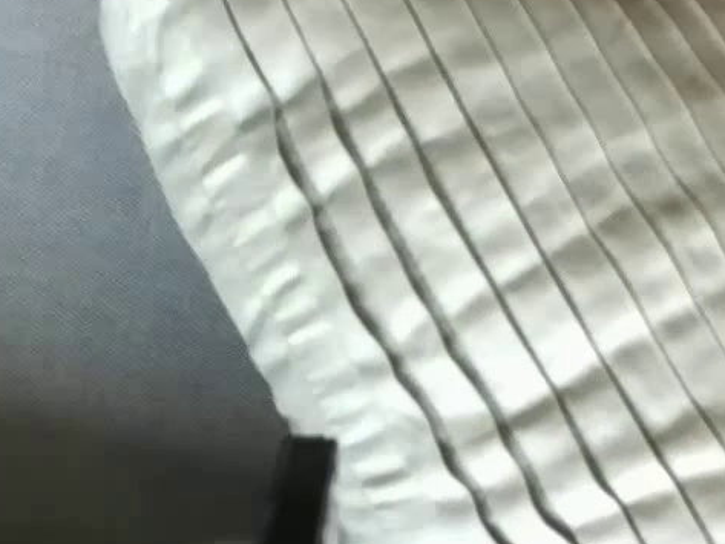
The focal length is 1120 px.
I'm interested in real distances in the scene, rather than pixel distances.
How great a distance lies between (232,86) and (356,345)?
6.6cm

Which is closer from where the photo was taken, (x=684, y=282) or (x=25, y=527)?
(x=684, y=282)

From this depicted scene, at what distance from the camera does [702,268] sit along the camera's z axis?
253 mm

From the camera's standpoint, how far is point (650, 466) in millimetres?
240

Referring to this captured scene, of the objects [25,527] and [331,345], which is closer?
[331,345]

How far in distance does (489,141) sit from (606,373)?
58mm

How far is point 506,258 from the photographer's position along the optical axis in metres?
0.250

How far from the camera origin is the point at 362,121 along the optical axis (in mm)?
257

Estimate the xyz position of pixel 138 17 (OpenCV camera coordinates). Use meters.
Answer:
(-0.052, -0.059, 0.274)

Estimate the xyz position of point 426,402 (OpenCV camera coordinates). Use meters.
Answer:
(0.015, 0.029, 0.250)

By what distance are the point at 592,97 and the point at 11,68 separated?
221mm

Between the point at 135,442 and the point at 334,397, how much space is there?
16.5 cm

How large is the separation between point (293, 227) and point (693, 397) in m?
0.098

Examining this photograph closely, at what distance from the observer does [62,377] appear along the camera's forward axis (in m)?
0.399

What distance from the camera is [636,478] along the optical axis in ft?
0.785

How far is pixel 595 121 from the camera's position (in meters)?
0.262

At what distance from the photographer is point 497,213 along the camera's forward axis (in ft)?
0.826

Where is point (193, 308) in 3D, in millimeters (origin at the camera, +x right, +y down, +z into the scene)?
(-60, 14, 406)

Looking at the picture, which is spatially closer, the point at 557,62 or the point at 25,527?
the point at 557,62

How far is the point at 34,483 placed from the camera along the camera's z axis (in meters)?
0.397
